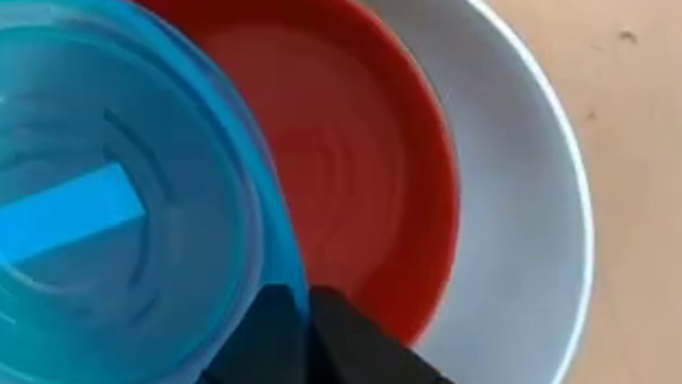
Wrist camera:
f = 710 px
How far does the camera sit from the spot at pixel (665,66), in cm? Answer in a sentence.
In camera coordinates, the spot at pixel (665,66) has a depth of 20.7 cm.
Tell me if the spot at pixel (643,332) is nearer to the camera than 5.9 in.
no
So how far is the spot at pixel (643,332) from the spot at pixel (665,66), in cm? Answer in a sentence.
A string stretched from the spot at pixel (643,332) to the spot at pixel (665,66) would measure 7.7 cm.
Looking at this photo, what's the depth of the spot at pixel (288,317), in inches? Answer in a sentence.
The distance from the camera to the spot at pixel (288,317) is 3.6 in.
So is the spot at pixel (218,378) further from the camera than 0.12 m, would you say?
no
